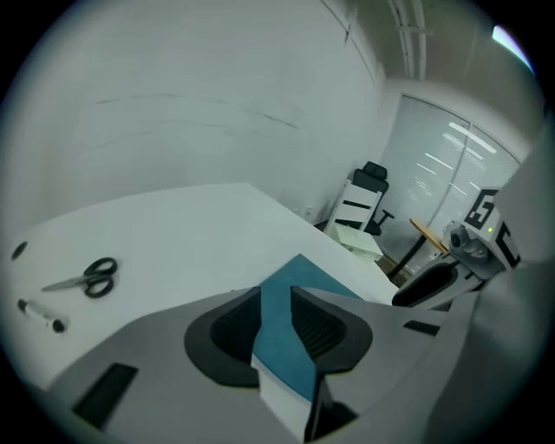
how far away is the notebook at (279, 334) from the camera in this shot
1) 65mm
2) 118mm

2

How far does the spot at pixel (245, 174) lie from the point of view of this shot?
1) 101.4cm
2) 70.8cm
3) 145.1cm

2

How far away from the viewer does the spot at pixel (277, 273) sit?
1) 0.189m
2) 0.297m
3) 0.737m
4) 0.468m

1

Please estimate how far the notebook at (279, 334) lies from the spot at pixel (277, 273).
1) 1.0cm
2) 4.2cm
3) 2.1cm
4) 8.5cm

4

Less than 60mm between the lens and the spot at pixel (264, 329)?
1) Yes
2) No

2

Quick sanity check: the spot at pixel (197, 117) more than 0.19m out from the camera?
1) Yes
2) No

1

